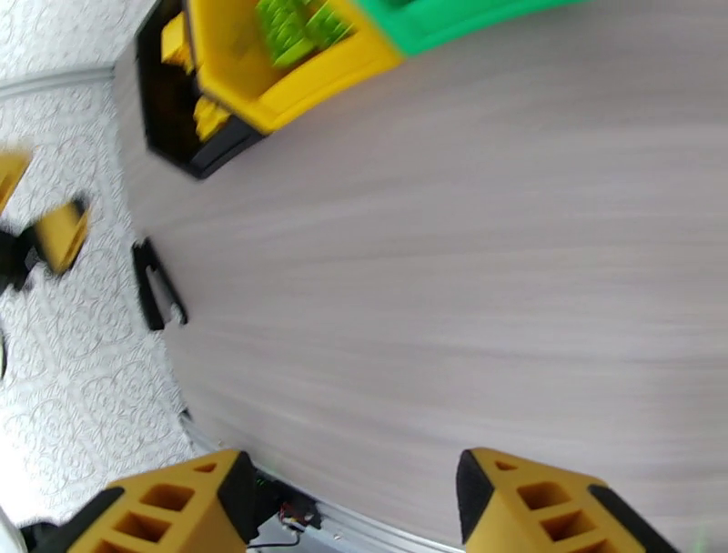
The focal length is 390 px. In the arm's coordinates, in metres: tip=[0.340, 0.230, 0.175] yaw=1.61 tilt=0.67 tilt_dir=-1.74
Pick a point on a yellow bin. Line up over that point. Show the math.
Yellow bin: pixel (238, 77)
Where the gripper would land: (533, 288)
Error right in the image ≈ -0.186 m
Error up in the image ≈ 0.132 m
Image right, in the arm's axes = (cos(yaw), sin(yaw)) = (cos(1.61), sin(1.61)) = (-0.039, 0.999)
Image up, in the arm's axes = (-sin(yaw), cos(yaw)) = (-0.999, -0.039)
Move = error right · image right + error up · image up = -0.186 · (-0.039, 0.999) + 0.132 · (-0.999, -0.039) = (-0.125, -0.191) m
New position = tip + move = (0.340, 0.230) + (-0.125, -0.191) = (0.215, 0.039) m
Length of the move = √((-0.125)² + (-0.191)²) = 0.228 m
Lined up to begin with (within 0.02 m)? 0.228 ≥ 0.02, so no
